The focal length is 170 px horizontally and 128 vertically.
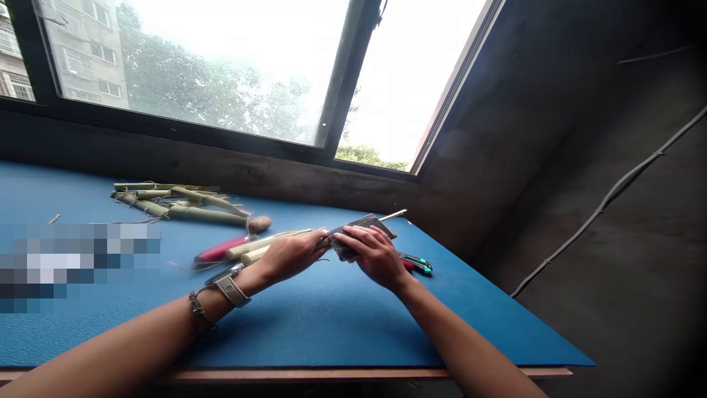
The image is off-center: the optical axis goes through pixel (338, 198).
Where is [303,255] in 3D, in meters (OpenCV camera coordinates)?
(-0.050, 0.107, 0.244)

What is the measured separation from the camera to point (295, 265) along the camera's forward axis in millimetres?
242

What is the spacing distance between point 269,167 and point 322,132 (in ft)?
0.946

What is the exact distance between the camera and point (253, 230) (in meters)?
0.413

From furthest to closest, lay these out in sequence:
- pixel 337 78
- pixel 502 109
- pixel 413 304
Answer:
1. pixel 502 109
2. pixel 337 78
3. pixel 413 304

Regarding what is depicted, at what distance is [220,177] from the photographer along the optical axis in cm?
70.6

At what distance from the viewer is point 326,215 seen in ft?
2.769

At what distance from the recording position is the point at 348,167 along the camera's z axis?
749mm

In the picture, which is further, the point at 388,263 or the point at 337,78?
the point at 337,78

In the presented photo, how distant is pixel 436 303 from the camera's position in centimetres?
23.5

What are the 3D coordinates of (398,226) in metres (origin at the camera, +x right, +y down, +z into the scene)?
(0.243, 0.147, 0.701)

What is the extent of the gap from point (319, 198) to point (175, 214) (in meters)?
0.493

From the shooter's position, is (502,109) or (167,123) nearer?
(167,123)

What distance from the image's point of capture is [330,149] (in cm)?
71.1

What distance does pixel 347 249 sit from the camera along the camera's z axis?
27.0cm

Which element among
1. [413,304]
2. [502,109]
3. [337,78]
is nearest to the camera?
[413,304]

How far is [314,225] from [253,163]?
455 millimetres

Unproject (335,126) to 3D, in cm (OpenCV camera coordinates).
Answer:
(-1.4, -37.3, 67.8)

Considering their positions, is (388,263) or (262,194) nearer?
(388,263)

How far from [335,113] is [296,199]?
0.488 metres

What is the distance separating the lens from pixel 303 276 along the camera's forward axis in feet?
1.031

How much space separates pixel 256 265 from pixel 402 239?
0.472m

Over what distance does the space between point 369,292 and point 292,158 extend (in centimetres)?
64.6
